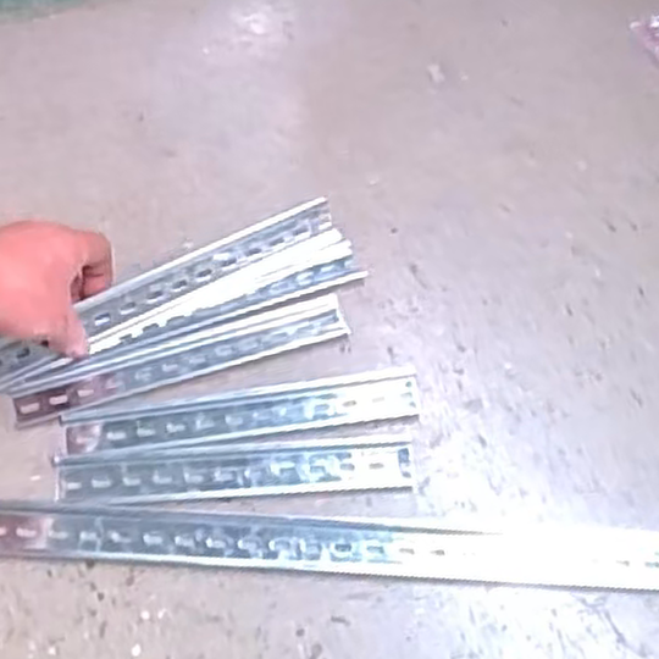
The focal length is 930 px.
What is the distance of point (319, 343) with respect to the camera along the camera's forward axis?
0.669m

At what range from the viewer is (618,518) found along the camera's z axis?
0.621 metres

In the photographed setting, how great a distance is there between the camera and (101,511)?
23.62 inches

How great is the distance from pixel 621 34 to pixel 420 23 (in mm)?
183

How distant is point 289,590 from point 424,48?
0.495m

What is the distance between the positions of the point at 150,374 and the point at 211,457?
7.7cm

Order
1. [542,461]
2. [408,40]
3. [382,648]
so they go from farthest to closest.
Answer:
1. [408,40]
2. [542,461]
3. [382,648]

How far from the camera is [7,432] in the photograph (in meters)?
0.623

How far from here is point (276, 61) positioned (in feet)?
2.701

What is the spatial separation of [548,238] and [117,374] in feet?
1.125

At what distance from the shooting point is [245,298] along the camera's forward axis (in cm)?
68.5

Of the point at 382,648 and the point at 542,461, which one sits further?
the point at 542,461

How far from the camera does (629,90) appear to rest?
0.815m

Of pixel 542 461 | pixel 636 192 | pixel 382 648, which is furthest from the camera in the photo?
pixel 636 192

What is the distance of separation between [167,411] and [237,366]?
59mm

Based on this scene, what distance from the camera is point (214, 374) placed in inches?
25.71

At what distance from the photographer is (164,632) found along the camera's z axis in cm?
56.6

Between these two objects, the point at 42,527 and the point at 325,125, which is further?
the point at 325,125

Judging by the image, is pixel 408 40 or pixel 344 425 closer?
pixel 344 425

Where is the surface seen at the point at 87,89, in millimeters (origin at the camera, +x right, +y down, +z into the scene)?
(-204, -202, 781)

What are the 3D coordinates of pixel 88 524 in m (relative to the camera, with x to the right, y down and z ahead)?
(-0.153, 0.124, 0.595)

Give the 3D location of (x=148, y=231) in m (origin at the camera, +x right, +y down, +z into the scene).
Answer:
(-0.140, -0.076, 0.718)

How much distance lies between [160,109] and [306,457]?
1.088 ft
